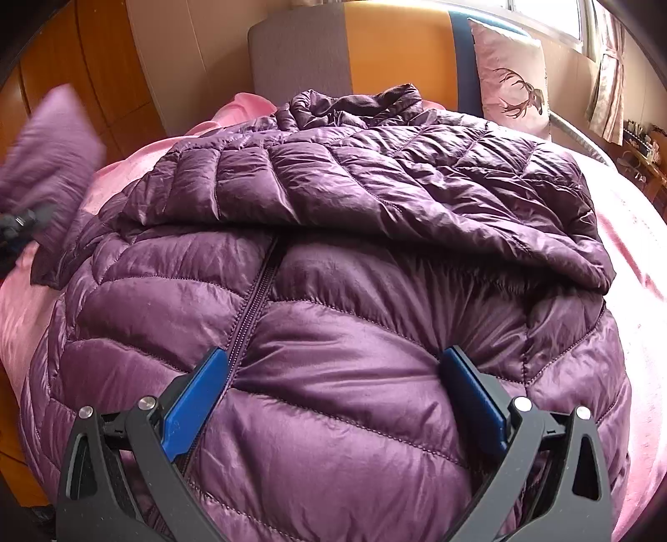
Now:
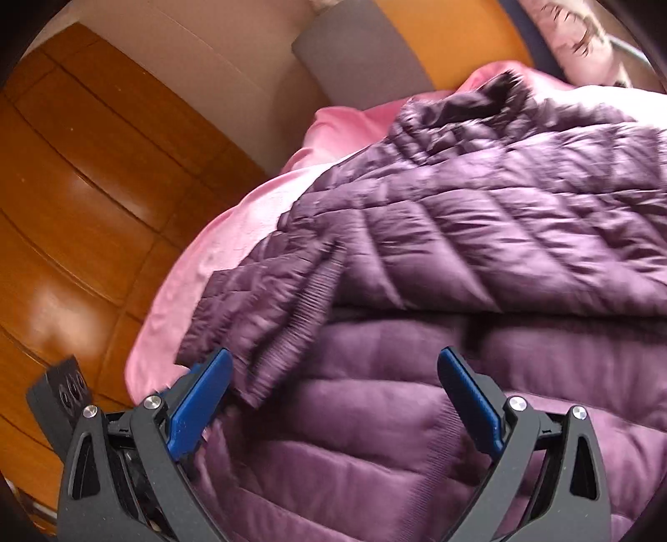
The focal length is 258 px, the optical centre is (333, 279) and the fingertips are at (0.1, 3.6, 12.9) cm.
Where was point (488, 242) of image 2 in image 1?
[308, 170]
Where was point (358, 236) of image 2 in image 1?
[207, 165]
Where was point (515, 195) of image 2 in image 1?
[351, 150]
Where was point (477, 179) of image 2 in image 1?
[325, 139]
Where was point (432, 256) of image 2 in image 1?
[257, 179]
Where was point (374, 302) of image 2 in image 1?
[198, 214]
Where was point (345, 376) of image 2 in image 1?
[154, 274]
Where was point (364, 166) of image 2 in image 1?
[245, 129]
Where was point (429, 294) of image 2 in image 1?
[242, 205]
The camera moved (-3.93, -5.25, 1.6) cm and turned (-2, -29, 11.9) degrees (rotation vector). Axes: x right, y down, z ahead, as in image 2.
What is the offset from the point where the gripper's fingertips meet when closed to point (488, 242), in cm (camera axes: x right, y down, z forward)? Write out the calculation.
Match in image 1: (308, 170)
Lens distortion: large, but it mostly cancels out here
With the camera's turn undone = (308, 170) rotated by (2, 29, -11.9) degrees = (418, 146)
Shift in y = 146 - 242 = -96 px
Pixels from centre = 146 - 279 = -133 px
Depth = (focal length × move down - pixels from centre × move ahead) / shift = (258 × (-5.25) - (-133) × 1.6) / (-96) = (-1354.5 - (-212.8)) / (-96) = -1141.7 / (-96) = 11.9 cm
Right of the camera ≈ 8.3 cm
Down from the camera ≈ -2.0 cm
Offset = (right, down, depth) - fingertips = (8.3, -2.0, 11.9) - (0.1, 3.6, 12.9) = (8.2, -5.6, -1.0) cm
Would closing now pinch that exact spot? no
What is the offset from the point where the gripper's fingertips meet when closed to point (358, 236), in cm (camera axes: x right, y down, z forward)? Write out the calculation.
Match in image 1: (207, 165)
Lens distortion: too large to triangulate
Depth ≈ 17.7 cm
Right of the camera = (x - centre x) × depth / focal length = (358 - 333) × 17.7 / 258 = 1.7 cm
Down from the camera = (y - centre y) × depth / focal length = (236 - 279) × 17.7 / 258 = -3.0 cm
Offset = (right, down, depth) - fingertips = (1.7, -3.0, 17.7) - (0.1, 3.6, 12.9) = (1.6, -6.6, 4.8) cm
Would closing now pinch that exact spot? no
